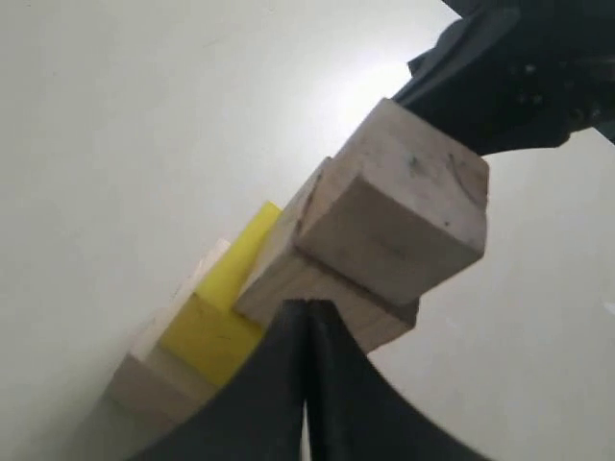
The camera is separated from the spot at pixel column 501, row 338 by 17.2 inches.
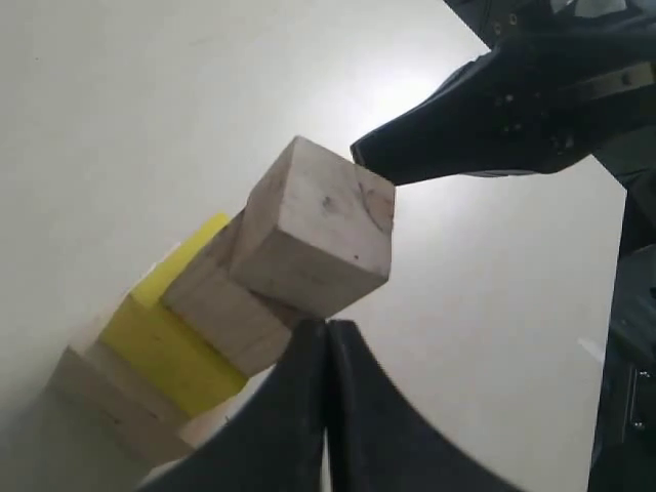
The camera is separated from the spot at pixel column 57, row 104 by 14.5 inches.
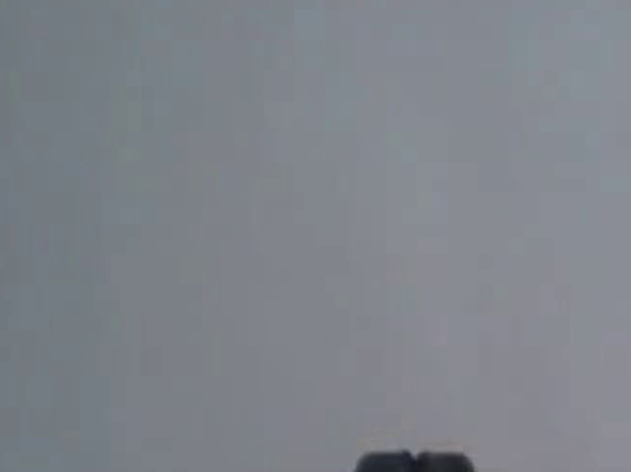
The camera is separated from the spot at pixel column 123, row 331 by 23.5 inches.
